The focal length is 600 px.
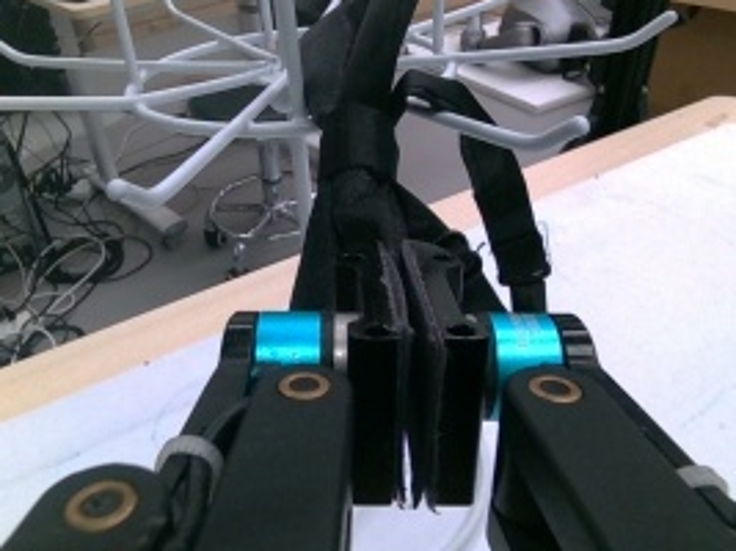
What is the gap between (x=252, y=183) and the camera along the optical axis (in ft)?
5.971

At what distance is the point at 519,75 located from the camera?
94.65 inches

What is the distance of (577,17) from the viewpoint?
2.292m

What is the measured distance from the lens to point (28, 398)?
14.40 inches

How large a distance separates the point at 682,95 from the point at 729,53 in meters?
0.186

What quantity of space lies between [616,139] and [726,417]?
0.376m

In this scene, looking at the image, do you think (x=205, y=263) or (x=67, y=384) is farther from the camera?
(x=205, y=263)

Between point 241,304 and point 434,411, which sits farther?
point 241,304

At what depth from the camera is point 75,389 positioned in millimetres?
369

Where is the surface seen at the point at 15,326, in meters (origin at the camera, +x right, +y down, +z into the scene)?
(-0.805, 0.117, 1.316)

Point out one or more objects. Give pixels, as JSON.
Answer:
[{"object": "black strap", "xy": [370, 196]}]

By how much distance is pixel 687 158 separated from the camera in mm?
554

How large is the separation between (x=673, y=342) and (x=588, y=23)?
225.1cm

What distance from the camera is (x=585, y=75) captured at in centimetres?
235.4

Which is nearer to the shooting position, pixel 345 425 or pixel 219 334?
pixel 345 425

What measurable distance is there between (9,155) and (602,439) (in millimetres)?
1602

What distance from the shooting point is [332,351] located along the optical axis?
0.273ft

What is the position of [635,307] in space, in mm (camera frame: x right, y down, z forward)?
(172, 20, 396)
